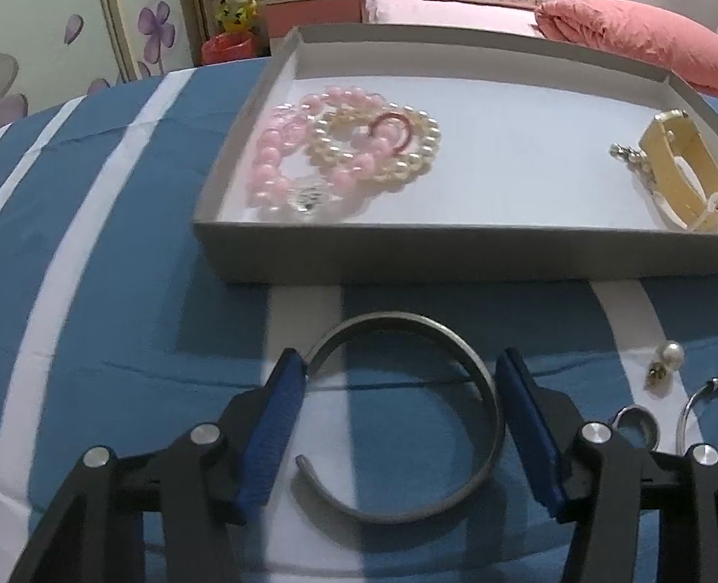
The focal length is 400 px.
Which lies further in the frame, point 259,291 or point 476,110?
point 476,110

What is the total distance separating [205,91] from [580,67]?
0.30m

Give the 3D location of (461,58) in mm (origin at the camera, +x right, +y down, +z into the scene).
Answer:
(72, -172, 249)

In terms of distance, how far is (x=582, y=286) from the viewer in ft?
0.48

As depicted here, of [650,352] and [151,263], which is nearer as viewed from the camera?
[650,352]

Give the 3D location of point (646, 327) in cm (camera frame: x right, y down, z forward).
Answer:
(11.8, 1.8, 13.2)

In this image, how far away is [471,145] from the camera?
0.662 feet

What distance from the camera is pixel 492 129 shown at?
8.35 inches

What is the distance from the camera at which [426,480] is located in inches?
4.34

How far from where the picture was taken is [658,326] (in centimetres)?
13.2

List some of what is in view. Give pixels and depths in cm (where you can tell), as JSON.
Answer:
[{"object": "grey tray", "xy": [501, 252], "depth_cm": 13.1}, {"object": "bed", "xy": [468, 0], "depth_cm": 127.3}, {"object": "grey metal cuff bangle", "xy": [486, 388]}, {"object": "cream watch", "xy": [688, 175]}]

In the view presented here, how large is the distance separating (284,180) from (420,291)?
0.08 metres

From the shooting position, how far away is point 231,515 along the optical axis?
2.70 inches

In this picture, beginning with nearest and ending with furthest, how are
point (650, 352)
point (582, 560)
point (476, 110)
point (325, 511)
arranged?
1. point (582, 560)
2. point (325, 511)
3. point (650, 352)
4. point (476, 110)

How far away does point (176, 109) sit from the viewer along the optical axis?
0.25 metres

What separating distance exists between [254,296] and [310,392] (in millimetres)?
46

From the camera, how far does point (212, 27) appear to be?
1657mm

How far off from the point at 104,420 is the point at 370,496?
3.99 inches
